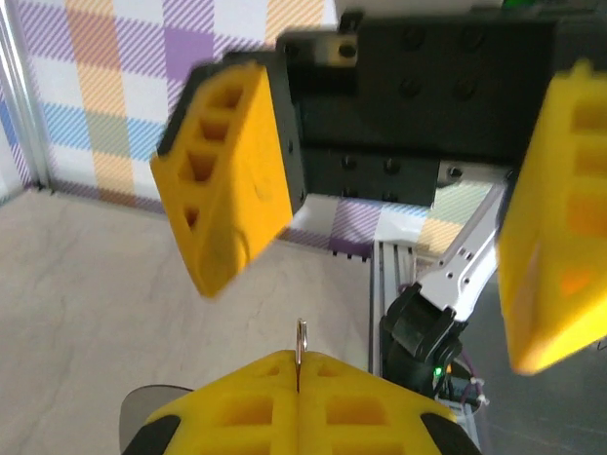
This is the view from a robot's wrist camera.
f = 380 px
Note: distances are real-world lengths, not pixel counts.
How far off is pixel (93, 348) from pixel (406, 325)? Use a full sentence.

Pixel (93, 348) lies at a distance from pixel (406, 325) of about 407 mm.

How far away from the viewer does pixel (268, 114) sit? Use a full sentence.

Seen from the camera, pixel (268, 114) lies at a depth of 116 mm.

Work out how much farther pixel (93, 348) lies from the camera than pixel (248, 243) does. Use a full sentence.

The additional distance from the camera to pixel (93, 348), beyond pixel (248, 243), is 388 mm.

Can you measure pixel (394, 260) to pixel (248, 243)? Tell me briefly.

From pixel (394, 260) to pixel (248, 243) it is 678 mm.

